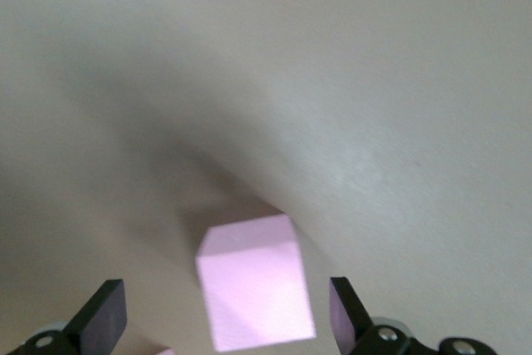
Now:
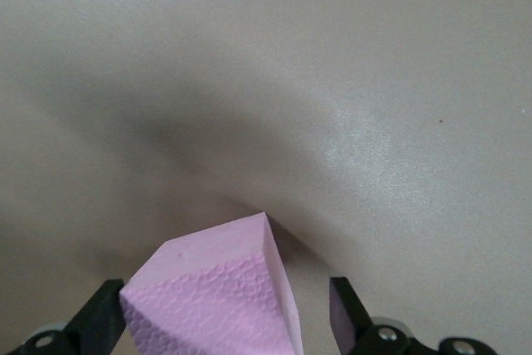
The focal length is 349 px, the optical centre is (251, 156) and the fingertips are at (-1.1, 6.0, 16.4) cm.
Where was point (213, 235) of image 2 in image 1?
[252, 228]
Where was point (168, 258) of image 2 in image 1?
[223, 240]
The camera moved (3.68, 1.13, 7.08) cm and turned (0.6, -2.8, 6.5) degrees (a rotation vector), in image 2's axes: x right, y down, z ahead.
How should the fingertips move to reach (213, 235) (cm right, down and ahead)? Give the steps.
Match in image 1: (252, 228)
Lens distortion: small
Without the rotation = (252, 228) rotated by (-0.6, 2.8, -6.5) degrees = (277, 230)
Shift in x = 277 - 213 = 64 px
Pixels from centre = 277 - 251 = 26 px
Depth = (focal length × move right - pixels from centre × move ahead) / shift = (349 × 3.68 - 26 × 7.08) / 64 = (1284.32 - 184.08) / 64 = 1100.24 / 64 = 17.2 cm
Right of the camera = (x - centre x) × depth / focal length = (213 - 251) × 17.2 / 349 = -1.9 cm
Down from the camera = (y - centre y) × depth / focal length = (235 - 156) × 17.2 / 349 = 3.9 cm
Offset = (right, down, depth) - fingertips = (-1.9, 3.9, 17.2) - (-1.1, 6.0, 16.4) = (-0.8, -2.1, 0.8) cm
Would closing now pinch that exact spot? no
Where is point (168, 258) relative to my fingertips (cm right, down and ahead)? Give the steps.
Match in image 1: (223, 240)
Lens distortion: small
Without the rotation = (223, 240) rotated by (-0.6, 2.8, -6.5) degrees = (250, 245)
Shift in x = 250 - 168 = 82 px
Pixels from centre = 250 - 251 = -1 px
Depth = (focal length × move right - pixels from centre × move ahead) / shift = (349 × 3.68 - (-1) × 7.08) / 82 = (1284.32 - (-7.08)) / 82 = 1291.4 / 82 = 15.7 cm
Right of the camera = (x - centre x) × depth / focal length = (168 - 251) × 15.7 / 349 = -3.7 cm
Down from the camera = (y - centre y) × depth / focal length = (258 - 156) × 15.7 / 349 = 4.6 cm
Offset = (right, down, depth) - fingertips = (-3.7, 4.6, 15.7) - (-1.1, 6.0, 16.4) = (-2.6, -1.4, -0.7) cm
Would closing now pinch that exact spot? maybe
